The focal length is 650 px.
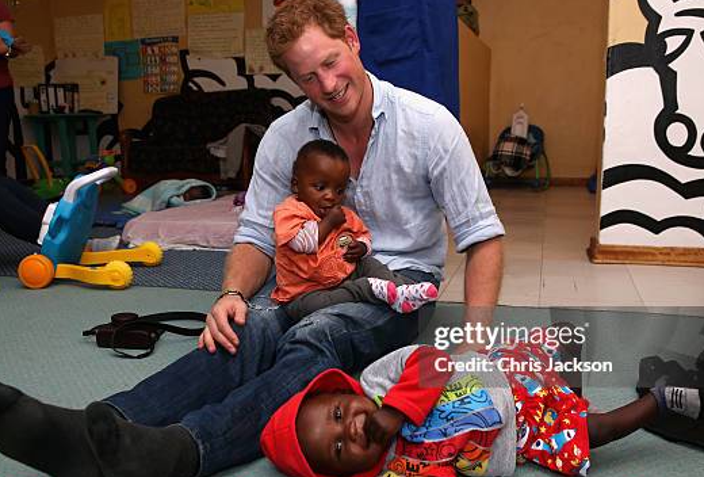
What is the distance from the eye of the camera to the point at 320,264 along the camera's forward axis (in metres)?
1.41

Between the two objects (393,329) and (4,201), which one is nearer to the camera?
(393,329)

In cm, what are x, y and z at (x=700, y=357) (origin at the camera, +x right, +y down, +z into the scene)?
(67, 23, 126)

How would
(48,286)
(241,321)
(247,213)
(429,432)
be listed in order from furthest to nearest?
(48,286) > (247,213) > (241,321) > (429,432)

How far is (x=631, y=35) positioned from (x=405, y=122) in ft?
5.12

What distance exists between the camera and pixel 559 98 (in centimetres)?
572

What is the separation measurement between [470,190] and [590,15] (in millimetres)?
4865

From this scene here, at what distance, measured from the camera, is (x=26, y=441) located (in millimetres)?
872

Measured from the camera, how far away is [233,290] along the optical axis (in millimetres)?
1318

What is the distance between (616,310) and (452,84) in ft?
3.48

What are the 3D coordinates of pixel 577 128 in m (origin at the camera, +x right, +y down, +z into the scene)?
(1.96, -0.96, 5.71)

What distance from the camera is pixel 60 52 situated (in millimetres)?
5957

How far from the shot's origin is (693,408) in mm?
1187

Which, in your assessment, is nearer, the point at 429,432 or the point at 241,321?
the point at 429,432

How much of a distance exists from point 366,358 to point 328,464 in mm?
387

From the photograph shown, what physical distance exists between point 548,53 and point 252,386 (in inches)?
208

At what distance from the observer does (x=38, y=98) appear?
5.54 meters

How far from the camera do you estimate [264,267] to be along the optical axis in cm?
148

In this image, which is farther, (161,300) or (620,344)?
(161,300)

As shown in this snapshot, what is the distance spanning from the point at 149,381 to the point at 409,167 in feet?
2.27

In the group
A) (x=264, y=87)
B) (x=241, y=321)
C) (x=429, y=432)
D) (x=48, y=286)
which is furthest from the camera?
(x=264, y=87)

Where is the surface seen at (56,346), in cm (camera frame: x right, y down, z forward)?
(-80, 29, 173)

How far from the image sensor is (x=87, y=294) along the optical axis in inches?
89.4
